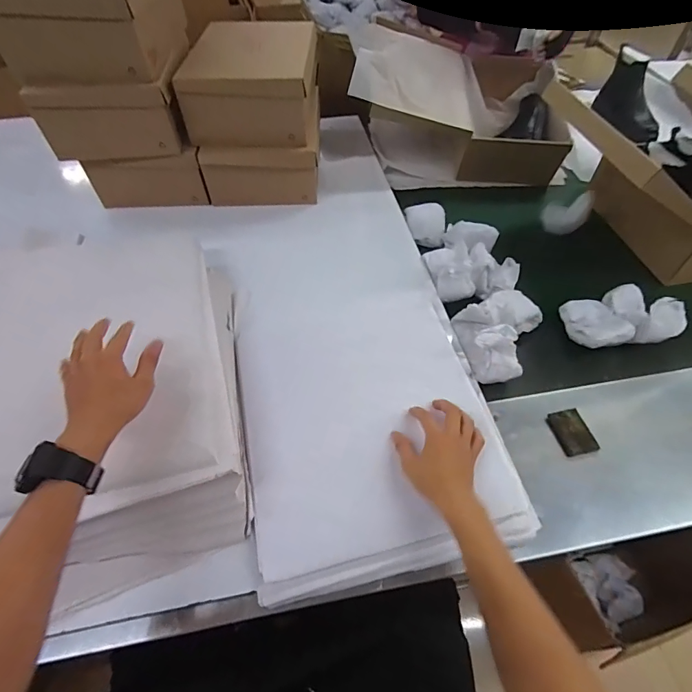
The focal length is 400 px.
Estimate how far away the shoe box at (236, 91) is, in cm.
87.9
